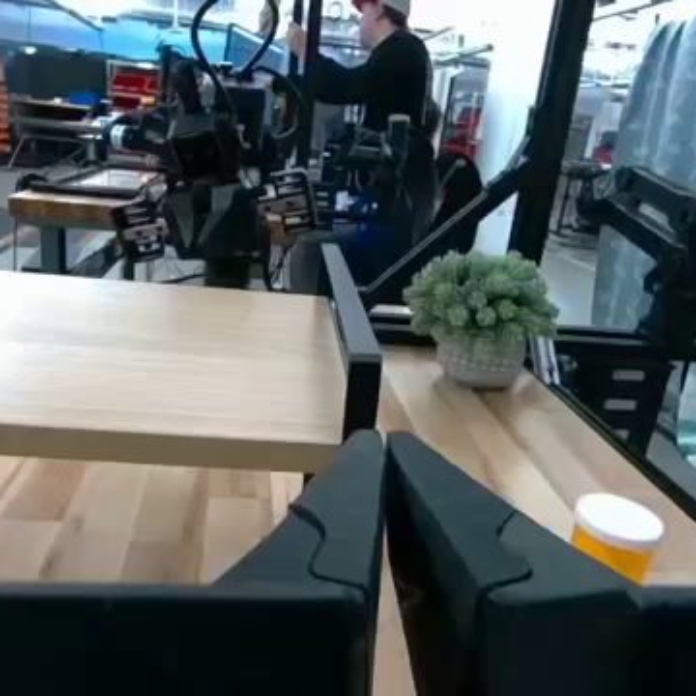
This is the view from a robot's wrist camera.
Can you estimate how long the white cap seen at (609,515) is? Probably 5.0 centimeters.
